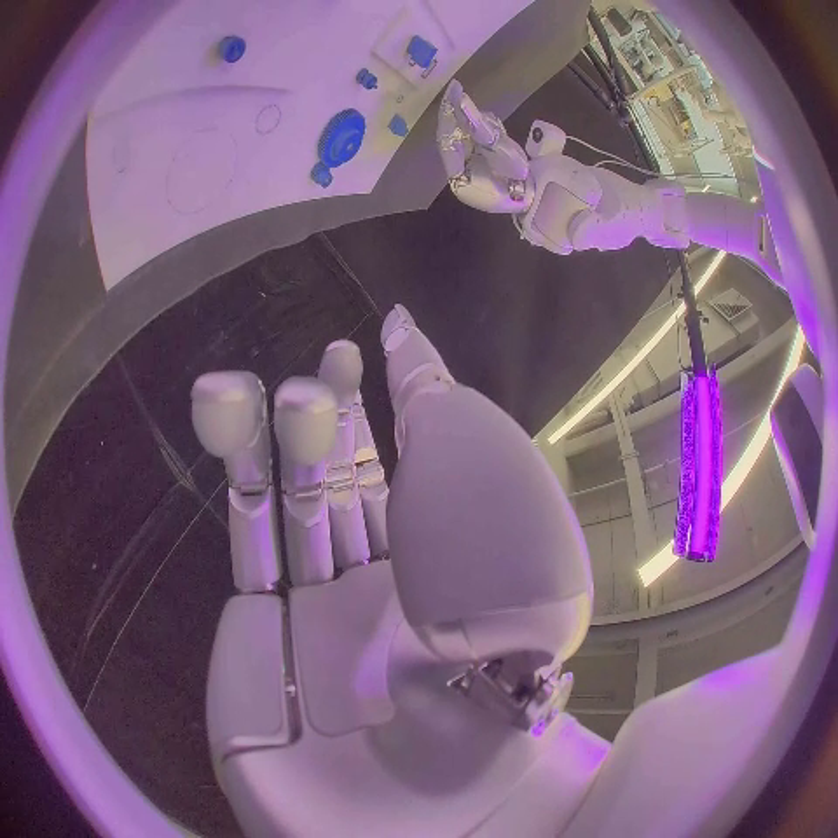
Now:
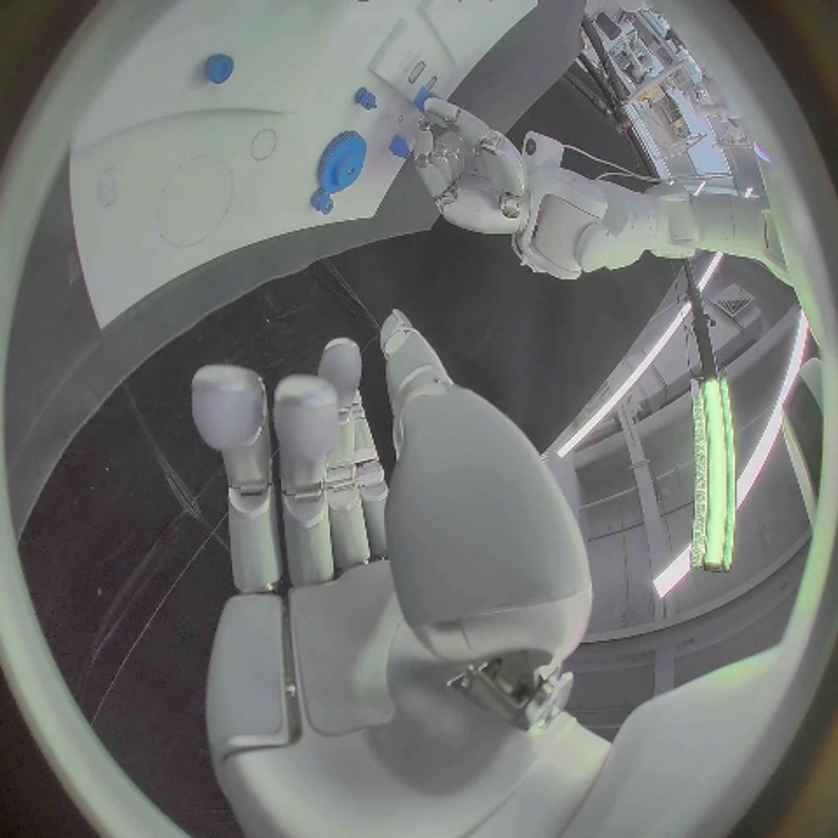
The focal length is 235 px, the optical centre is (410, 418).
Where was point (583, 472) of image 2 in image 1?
[573, 460]
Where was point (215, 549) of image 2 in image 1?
[209, 520]
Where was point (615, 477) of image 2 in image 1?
[604, 467]
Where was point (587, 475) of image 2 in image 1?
[577, 463]
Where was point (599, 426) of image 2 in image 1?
[591, 416]
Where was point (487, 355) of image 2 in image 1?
[481, 336]
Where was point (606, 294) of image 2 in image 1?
[601, 284]
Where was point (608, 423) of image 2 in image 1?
[599, 413]
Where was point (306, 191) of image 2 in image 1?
[306, 164]
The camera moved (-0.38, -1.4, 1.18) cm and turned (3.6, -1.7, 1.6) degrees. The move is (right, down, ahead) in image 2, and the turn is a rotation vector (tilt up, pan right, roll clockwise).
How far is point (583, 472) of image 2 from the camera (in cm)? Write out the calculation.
Match in image 1: (573, 460)
Lens distortion: too large to triangulate
Estimated depth ≈ 241.4 cm
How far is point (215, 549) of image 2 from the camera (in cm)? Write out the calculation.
Match in image 1: (209, 520)
Lens distortion: too large to triangulate
Estimated depth ≈ 47.9 cm
